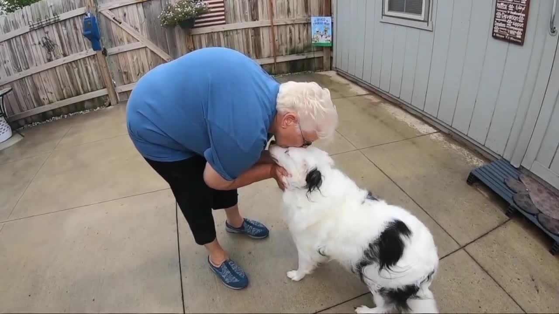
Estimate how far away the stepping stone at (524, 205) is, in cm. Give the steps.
Edges: (517, 193), (532, 214)
True size ≈ 20.1 cm
Size in pixels = √((532 - 517)² + (214 - 193)²) = 26 px
Focal length ≈ 340 px
Distance = focal length × true size / size in pixels = 340 × 20.1 / 26 = 262.8 cm
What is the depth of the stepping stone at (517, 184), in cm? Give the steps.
Edges: (505, 178), (526, 193)
True size ≈ 20.8 cm
Size in pixels = √((526 - 505)² + (193 - 178)²) = 26 px
Distance = focal length × true size / size in pixels = 340 × 20.8 / 26 = 272.0 cm
